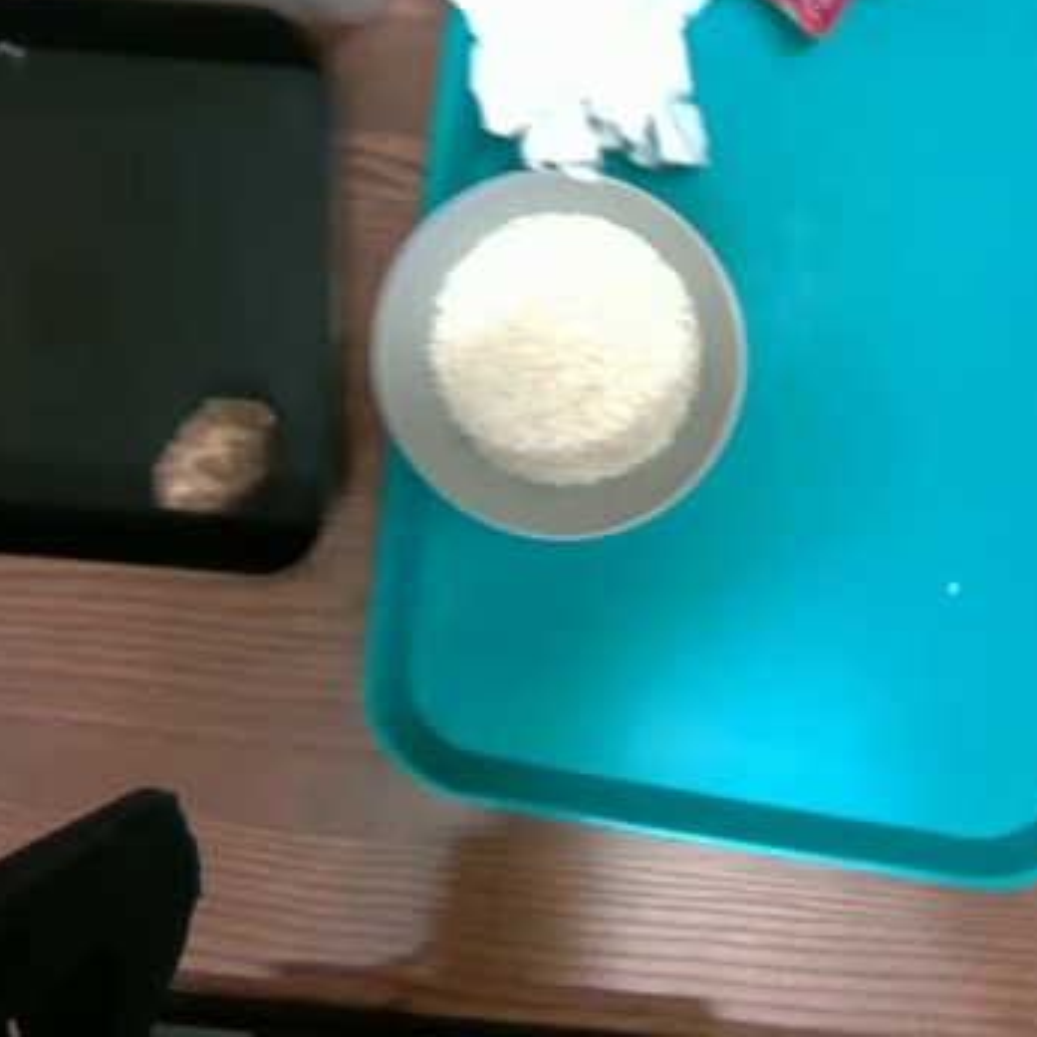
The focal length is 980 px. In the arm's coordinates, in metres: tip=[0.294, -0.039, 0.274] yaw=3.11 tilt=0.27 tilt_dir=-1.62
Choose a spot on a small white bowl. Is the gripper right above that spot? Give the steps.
Small white bowl: pixel (527, 509)
Where the gripper would land: (647, 459)
Offset right in the picture ~ -0.043 m
Offset up in the picture ~ -0.016 m
Picture right, in the arm's axes = (cos(yaw), sin(yaw)) = (cos(3.11), sin(3.11)) = (-1.000, 0.032)
Picture up, in the arm's axes = (-sin(yaw), cos(yaw)) = (-0.032, -1.000)
Move = offset right * picture right + offset up * picture up = -0.043 * (-1.000, 0.032) + (-0.016) * (-0.032, -1.000) = (0.044, 0.015) m
Target = tip + move = (0.294, -0.039) + (0.044, 0.015) = (0.338, -0.024) m
Distance to move = sqrt(0.044**2 + 0.015**2) = 0.046 m
Lined up (within 0.02 m)? 0.046 >= 0.02, so no
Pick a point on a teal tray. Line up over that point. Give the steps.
Teal tray: pixel (826, 673)
Where the gripper would land: (647, 459)
Offset right in the picture ~ 0.072 m
Offset up in the picture ~ -0.089 m
Picture right, in the arm's axes = (cos(yaw), sin(yaw)) = (cos(3.11), sin(3.11)) = (-1.000, 0.032)
Picture up, in the arm's axes = (-sin(yaw), cos(yaw)) = (-0.032, -1.000)
Move = offset right * picture right + offset up * picture up = 0.072 * (-1.000, 0.032) + (-0.089) * (-0.032, -1.000) = (-0.069, 0.091) m
Target = tip + move = (0.294, -0.039) + (-0.069, 0.091) = (0.225, 0.052) m
Distance to move = sqrt((-0.069)**2 + 0.091**2) = 0.114 m
Lined up already (within 0.02 m)? 0.114 >= 0.02, so no
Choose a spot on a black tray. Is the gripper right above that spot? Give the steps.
Black tray: pixel (10, 168)
Where the gripper would land: (647, 459)
Offset right in the picture ~ -0.232 m
Offset up in the picture ~ 0.101 m
Picture right, in the arm's axes = (cos(yaw), sin(yaw)) = (cos(3.11), sin(3.11)) = (-1.000, 0.032)
Picture up, in the arm's axes = (-sin(yaw), cos(yaw)) = (-0.032, -1.000)
Move = offset right * picture right + offset up * picture up = -0.232 * (-1.000, 0.032) + 0.101 * (-0.032, -1.000) = (0.229, -0.108) m
Target = tip + move = (0.294, -0.039) + (0.229, -0.108) = (0.523, -0.147) m
Distance to move = sqrt(0.229**2 + (-0.108)**2) = 0.253 m
Lined up (within 0.02 m)? 0.253 >= 0.02, so no
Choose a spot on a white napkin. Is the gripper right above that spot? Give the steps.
White napkin: pixel (581, 64)
Where the gripper would land: (647, 459)
Offset right in the picture ~ -0.023 m
Offset up in the picture ~ 0.131 m
Picture right, in the arm's axes = (cos(yaw), sin(yaw)) = (cos(3.11), sin(3.11)) = (-1.000, 0.032)
Picture up, in the arm's axes = (-sin(yaw), cos(yaw)) = (-0.032, -1.000)
Move = offset right * picture right + offset up * picture up = -0.023 * (-1.000, 0.032) + 0.131 * (-0.032, -1.000) = (0.019, -0.132) m
Target = tip + move = (0.294, -0.039) + (0.019, -0.132) = (0.313, -0.171) m
Distance to move = sqrt(0.019**2 + (-0.132)**2) = 0.133 m
Lined up (within 0.02 m)? 0.133 >= 0.02, so no
